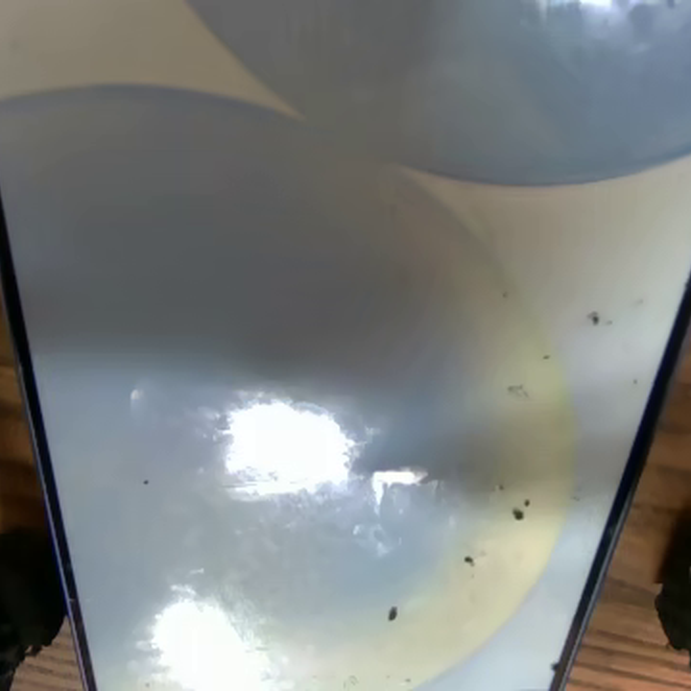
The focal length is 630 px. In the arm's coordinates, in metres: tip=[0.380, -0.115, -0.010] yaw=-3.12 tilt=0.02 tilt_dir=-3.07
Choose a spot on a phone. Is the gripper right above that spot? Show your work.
Phone: pixel (359, 212)
Going straight down, the gripper lands at: (331, 567)
Gap right in the picture: about 0.003 m
Gap up in the picture: about 0.055 m
Picture right, in the arm's axes = (cos(yaw), sin(yaw)) = (cos(-3.12), sin(-3.12)) = (-1.000, -0.022)
Picture up, in the arm's axes = (-sin(yaw), cos(yaw)) = (0.022, -1.000)
Move = gap right * picture right + gap up * picture up = 0.003 * (-1.000, -0.022) + 0.055 * (0.022, -1.000) = (-0.002, -0.055) m
Goal = tip + move = (0.380, -0.115) + (-0.002, -0.055) = (0.378, -0.170) m
Distance to move = sqrt((-0.002)^2 + (-0.055)^2) = 0.055 m
Lined up (within 0.02 m)? 0.055 >= 0.02, so no
